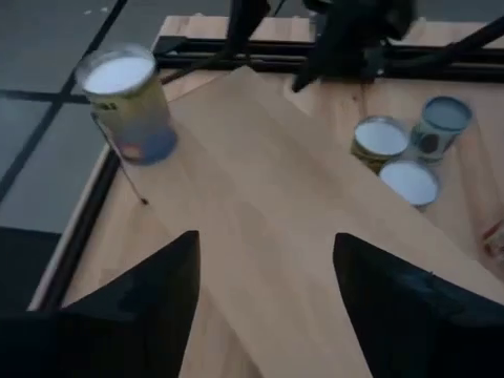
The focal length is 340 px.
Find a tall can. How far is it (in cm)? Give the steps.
Location: (443, 124)
Opposite edges: (421, 116), (454, 141)
Apparent size = sqrt((454 - 421)**2 + (141 - 116)**2) = 41 px
Actual size ~ 5.4 cm
Distance = focal length * actual size / apparent size = 340 * 5.4 / 41 = 44.8 cm
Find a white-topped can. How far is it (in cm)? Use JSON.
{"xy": [380, 143], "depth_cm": 41.7}
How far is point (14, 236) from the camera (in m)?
1.36
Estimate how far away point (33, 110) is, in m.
1.90
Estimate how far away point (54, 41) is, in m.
2.30
